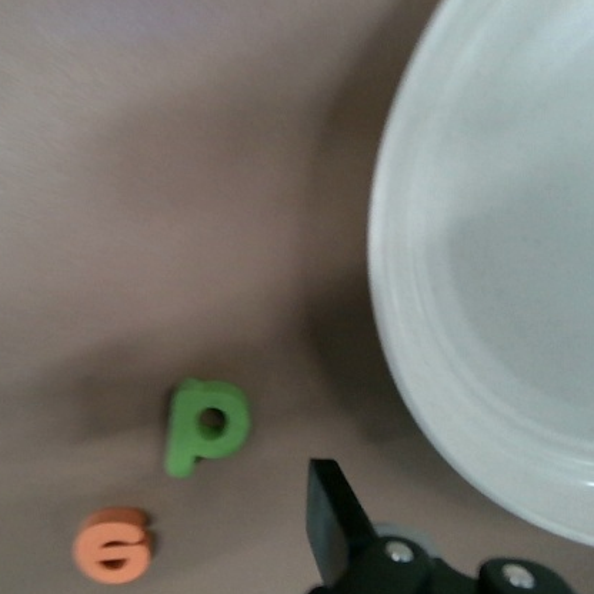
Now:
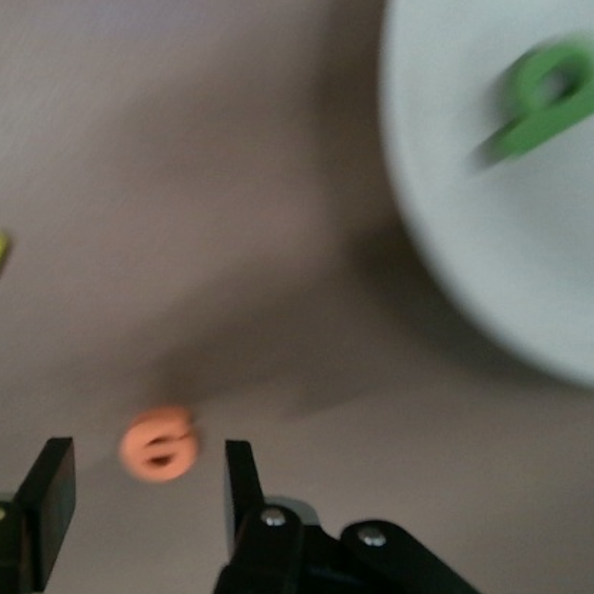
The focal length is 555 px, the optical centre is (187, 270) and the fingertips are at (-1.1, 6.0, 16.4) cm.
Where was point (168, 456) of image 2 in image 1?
[121, 560]
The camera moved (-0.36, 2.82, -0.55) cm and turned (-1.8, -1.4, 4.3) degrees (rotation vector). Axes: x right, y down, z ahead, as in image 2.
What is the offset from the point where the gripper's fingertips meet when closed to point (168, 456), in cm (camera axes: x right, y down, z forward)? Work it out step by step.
Same point in image 1: (121, 560)
Lens distortion: small
Corrected for the turn = (121, 560) rotated by (1.8, 1.4, -4.3) degrees = (156, 541)
Parallax in y = 541 - 456 = 85 px
Pixels from centre = 541 - 270 = 271 px
Depth = (focal length * move down - pixels from centre * move ahead) / parallax = (555 * 2.82 - 271 * (-0.55)) / 85 = (1565.1 - (-149.05)) / 85 = 1714.15 / 85 = 20.2 cm
Right of the camera = (x - centre x) * depth / focal length = (168 - 187) * 20.2 / 555 = -0.7 cm
Down from the camera = (y - centre y) * depth / focal length = (456 - 270) * 20.2 / 555 = 6.8 cm
From the fingertips = (right, down, depth) - fingertips = (-0.7, 6.8, 20.2) - (-1.1, 6.0, 16.4) = (0.4, 0.8, 3.8) cm
If I closed now, would that point be between the fingertips? no
